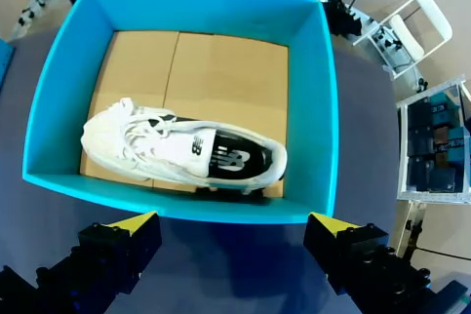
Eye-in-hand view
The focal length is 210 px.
<question>Which side of the shoebox at x=213, y=14, left or right from the camera's view, is nearer to the shoe at x=140, y=142 for a hand to reach in?</question>
<answer>left</answer>
<question>From the camera's view, which of right or left makes the statement 'the shoebox at x=213, y=14 lies to the ___ of the shoe at x=140, y=142' untrue?</question>
<answer>left</answer>
